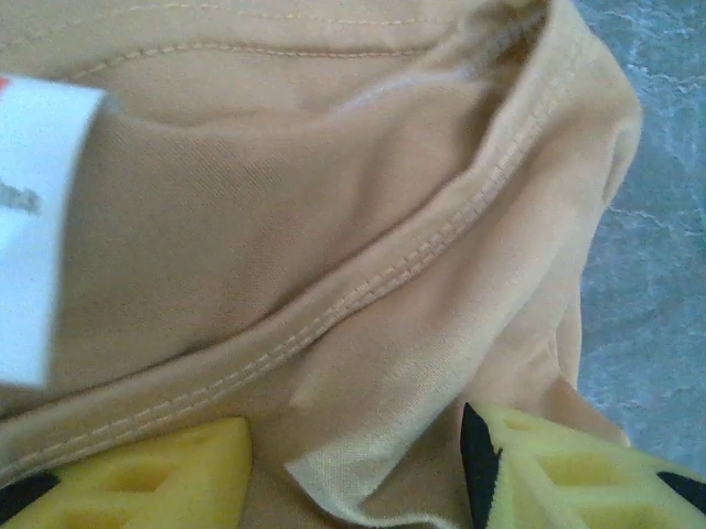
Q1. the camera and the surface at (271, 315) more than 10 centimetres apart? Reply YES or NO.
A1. NO

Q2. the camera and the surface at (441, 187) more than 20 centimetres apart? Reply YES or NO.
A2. NO

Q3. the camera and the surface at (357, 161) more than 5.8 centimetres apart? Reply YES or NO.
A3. YES

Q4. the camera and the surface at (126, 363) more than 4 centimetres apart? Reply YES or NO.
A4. YES

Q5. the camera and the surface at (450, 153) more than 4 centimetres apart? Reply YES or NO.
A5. YES

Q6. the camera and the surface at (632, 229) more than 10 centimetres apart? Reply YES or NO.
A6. YES

